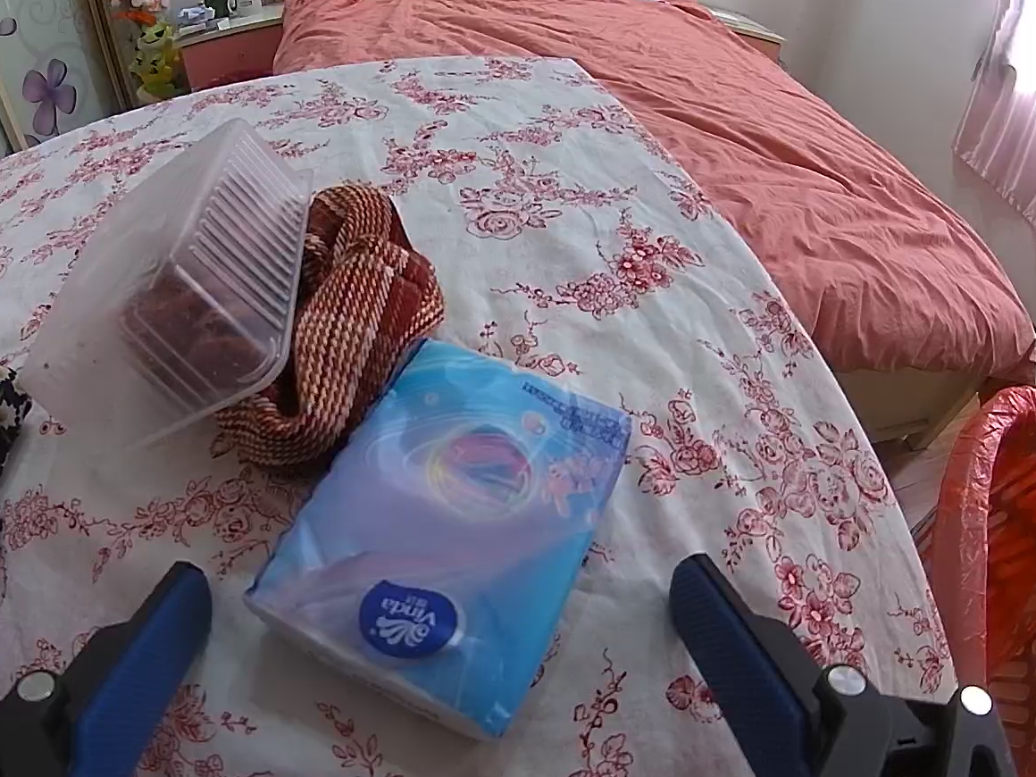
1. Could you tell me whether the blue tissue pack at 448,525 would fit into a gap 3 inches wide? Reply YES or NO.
YES
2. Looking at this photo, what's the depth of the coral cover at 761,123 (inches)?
33.9 inches
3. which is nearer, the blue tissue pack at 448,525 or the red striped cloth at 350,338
the blue tissue pack
